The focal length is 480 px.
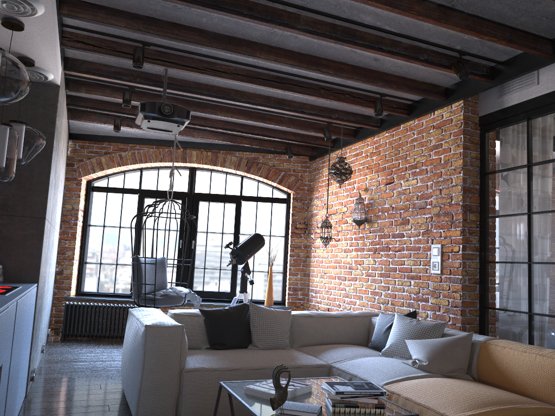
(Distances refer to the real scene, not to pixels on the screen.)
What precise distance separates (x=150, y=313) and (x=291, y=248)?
3256 mm

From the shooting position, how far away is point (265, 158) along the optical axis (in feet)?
22.3

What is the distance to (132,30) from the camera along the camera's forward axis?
3.27 metres

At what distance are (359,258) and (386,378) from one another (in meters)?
2.42

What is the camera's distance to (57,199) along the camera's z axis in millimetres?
5049

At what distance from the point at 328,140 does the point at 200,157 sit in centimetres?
207

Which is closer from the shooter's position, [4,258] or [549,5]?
[549,5]

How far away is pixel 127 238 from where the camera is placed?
42674mm

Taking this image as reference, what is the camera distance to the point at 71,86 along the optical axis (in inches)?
178

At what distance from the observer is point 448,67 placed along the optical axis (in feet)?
11.9

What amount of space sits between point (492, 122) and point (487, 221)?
84 cm

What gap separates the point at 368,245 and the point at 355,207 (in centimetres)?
44

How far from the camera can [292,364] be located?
3.48 meters

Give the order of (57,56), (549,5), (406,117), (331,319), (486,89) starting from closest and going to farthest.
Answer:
(549,5) → (57,56) → (486,89) → (331,319) → (406,117)

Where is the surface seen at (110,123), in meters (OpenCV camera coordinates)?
(-1.96, -1.02, 5.63)

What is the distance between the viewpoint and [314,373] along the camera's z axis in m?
3.51

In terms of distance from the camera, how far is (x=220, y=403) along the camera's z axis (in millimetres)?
3208

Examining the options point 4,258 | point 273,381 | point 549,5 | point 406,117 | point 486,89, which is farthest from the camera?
point 406,117

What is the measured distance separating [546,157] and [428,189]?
1080 millimetres

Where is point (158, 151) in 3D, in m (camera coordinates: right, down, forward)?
(-1.64, -0.82, 6.64)

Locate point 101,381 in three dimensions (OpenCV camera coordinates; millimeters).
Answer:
(-1524, 1473, 4164)

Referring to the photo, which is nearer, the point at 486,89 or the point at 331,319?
the point at 486,89
